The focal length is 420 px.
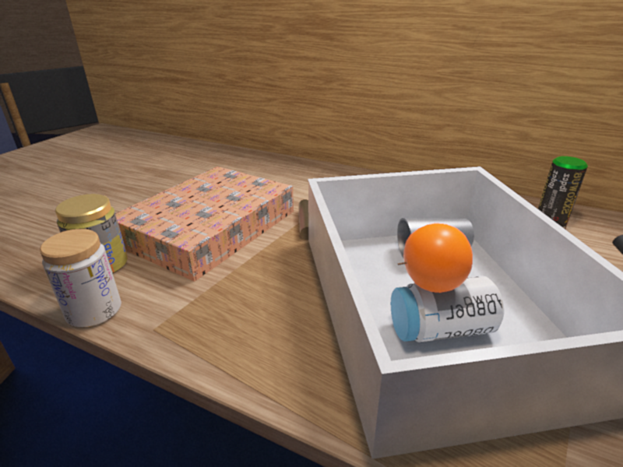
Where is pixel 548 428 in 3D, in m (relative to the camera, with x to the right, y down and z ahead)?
(0.241, 0.198, 0.422)

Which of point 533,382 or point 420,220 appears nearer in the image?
point 533,382

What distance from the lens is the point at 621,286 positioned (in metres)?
0.443

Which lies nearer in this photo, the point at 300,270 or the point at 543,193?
the point at 300,270

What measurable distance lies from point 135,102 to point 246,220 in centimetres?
80.9

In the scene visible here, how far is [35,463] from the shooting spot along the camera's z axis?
114.9 centimetres

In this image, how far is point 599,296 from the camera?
18.64 inches

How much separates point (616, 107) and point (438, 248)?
56.8cm

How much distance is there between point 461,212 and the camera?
745 millimetres

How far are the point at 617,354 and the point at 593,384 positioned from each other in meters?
0.039

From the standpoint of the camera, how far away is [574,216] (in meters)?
0.812

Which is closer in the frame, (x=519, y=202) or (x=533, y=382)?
(x=533, y=382)

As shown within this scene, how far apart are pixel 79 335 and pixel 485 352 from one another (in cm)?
49.3

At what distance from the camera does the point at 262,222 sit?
29.68 inches

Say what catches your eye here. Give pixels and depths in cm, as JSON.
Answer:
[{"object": "can", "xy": [562, 188], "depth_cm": 70.5}, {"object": "box", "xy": [203, 220], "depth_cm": 69.3}, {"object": "jar", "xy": [447, 310], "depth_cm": 48.8}]

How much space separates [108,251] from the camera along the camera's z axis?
2.095ft

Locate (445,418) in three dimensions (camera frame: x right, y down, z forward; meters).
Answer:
(0.124, 0.171, 0.385)

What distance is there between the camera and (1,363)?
140.9cm
